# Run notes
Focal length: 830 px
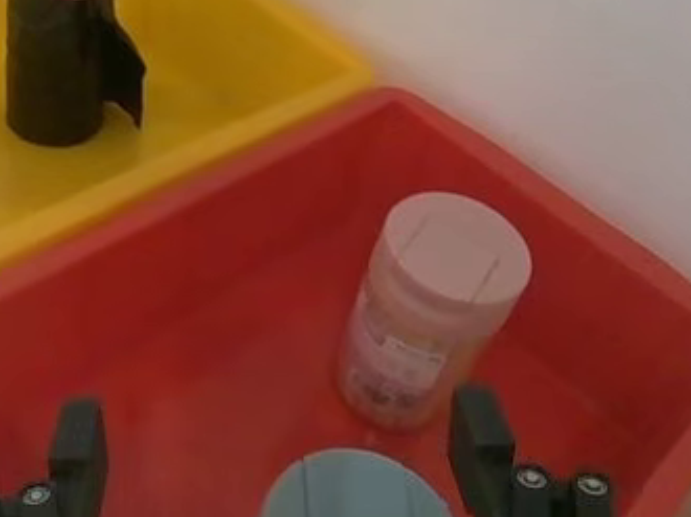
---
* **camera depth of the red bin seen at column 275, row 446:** 30.1 cm
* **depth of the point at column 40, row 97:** 34.4 cm
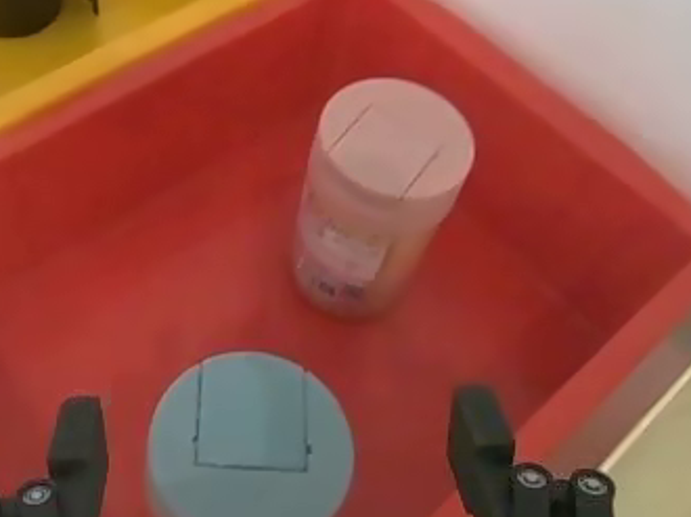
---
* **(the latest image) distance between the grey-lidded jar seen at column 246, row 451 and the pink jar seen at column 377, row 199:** 9.1 cm
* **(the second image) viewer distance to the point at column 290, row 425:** 19.9 cm
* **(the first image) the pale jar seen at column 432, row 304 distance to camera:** 26.6 cm
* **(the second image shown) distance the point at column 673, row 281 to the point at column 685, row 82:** 7.9 cm
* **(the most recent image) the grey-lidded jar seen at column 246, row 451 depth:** 19.3 cm
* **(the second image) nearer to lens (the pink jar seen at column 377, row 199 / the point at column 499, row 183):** The pink jar seen at column 377, row 199
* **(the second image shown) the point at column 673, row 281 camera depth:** 27.0 cm
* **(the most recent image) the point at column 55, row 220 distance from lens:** 28.4 cm
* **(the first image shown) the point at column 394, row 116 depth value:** 35.4 cm
